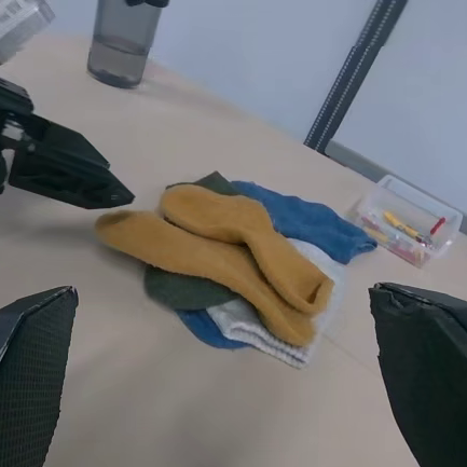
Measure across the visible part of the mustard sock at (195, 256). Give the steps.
True span: about 15.6 cm
Opposite edges: (115, 212), (309, 318)
Apparent span = sqrt((309 - 115)^2 + (318 - 212)^2) = 221 px
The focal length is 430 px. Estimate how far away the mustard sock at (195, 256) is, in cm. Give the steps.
Depth = focal length * true span / apparent span = 430 * 15.6 / 221 = 30.4 cm
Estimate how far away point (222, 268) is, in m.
0.281
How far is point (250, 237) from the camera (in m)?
0.314
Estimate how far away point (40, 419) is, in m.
0.078
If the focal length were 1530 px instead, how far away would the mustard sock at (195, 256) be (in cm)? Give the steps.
Depth = focal length * true span / apparent span = 1530 * 15.6 / 221 = 108.0 cm
